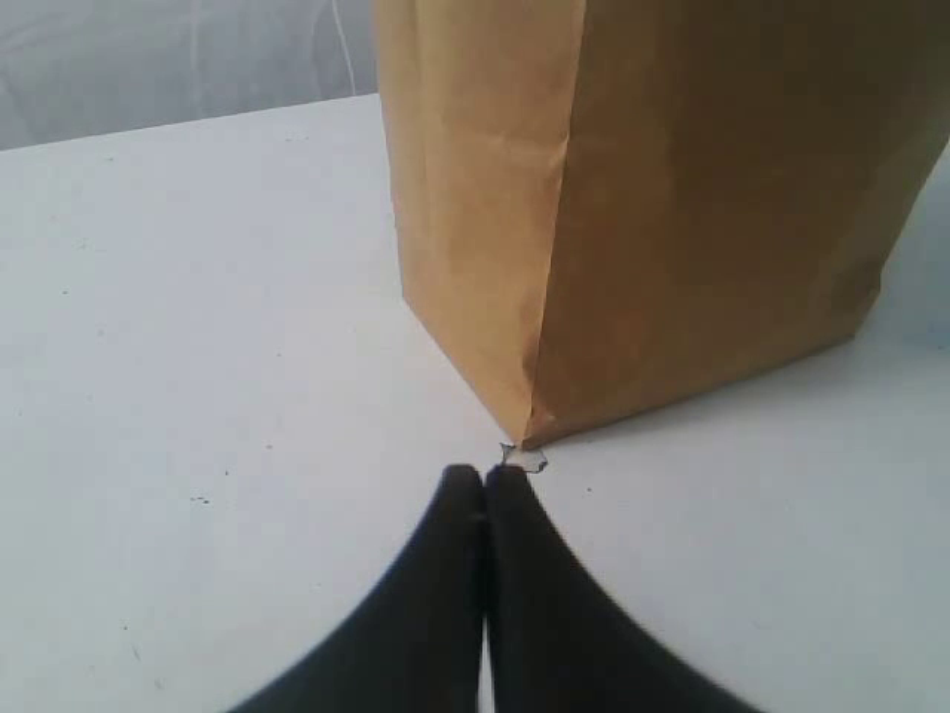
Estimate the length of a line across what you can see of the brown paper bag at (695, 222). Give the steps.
Physical size ≈ 22.8 cm
Endpoints: (398, 222), (903, 222)
Size in pixels = 903 − 398 = 505 px
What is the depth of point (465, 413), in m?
0.339
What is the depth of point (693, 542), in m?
0.275
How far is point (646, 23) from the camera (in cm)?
21.9
